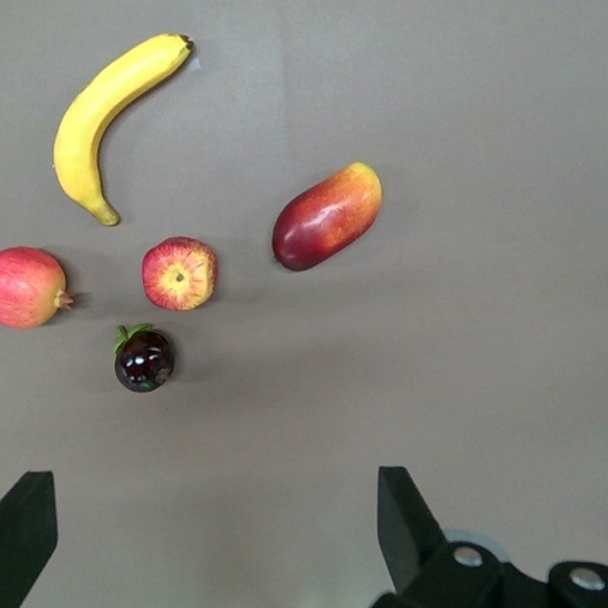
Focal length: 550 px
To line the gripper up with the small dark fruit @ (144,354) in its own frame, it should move 9.5 centimeters left and 4.5 centimeters down.
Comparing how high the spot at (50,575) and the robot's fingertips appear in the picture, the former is lower.
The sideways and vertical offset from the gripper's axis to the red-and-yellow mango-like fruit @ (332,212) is 8.0 centimeters right and 8.9 centimeters up.
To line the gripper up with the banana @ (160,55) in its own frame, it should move 7.4 centimeters left and 22.7 centimeters up.
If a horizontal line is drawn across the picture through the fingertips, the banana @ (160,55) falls above it.
